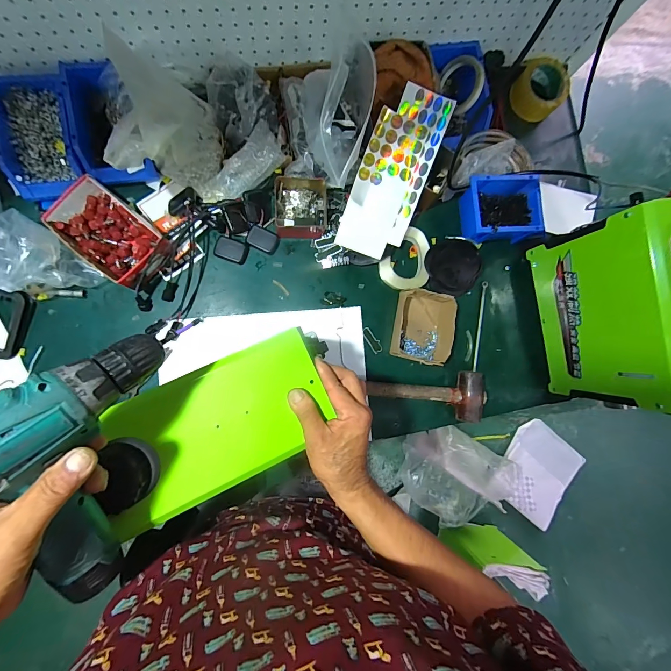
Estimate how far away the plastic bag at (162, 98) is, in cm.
52.8
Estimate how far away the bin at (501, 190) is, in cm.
68.3
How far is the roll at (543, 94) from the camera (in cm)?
71.7
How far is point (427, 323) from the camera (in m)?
0.64
